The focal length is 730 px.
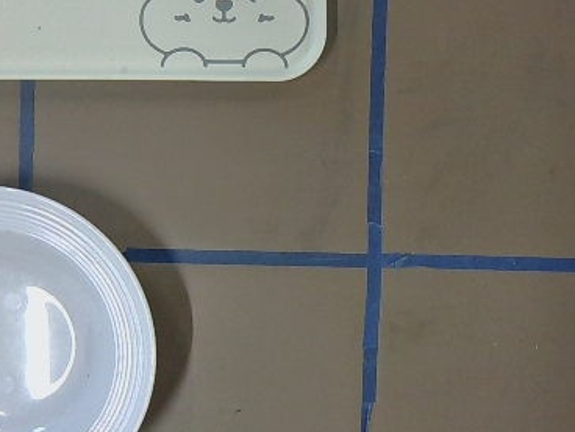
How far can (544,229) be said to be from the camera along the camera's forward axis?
503mm

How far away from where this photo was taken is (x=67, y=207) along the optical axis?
0.528m

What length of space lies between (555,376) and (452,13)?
26.9 centimetres

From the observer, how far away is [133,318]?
0.499 metres

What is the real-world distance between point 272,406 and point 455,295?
15.3 cm

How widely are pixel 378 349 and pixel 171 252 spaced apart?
163mm

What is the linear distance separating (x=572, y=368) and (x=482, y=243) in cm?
11.2

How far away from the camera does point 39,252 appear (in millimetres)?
508

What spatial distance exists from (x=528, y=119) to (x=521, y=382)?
0.188 meters

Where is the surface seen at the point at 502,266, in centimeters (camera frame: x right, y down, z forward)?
(15.3, 3.6, 50.7)

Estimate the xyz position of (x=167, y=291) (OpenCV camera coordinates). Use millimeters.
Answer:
(-84, 54, 526)

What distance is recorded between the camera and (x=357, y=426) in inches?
20.50

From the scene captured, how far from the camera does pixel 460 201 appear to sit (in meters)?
0.507

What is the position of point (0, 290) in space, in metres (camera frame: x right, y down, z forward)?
(-0.198, 0.052, 0.526)

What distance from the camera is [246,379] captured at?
52.5cm

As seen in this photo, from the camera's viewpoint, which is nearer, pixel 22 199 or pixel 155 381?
pixel 22 199

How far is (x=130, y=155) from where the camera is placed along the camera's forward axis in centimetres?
52.2

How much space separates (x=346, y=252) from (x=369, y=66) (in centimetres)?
13.2

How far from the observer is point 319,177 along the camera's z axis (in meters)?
0.513
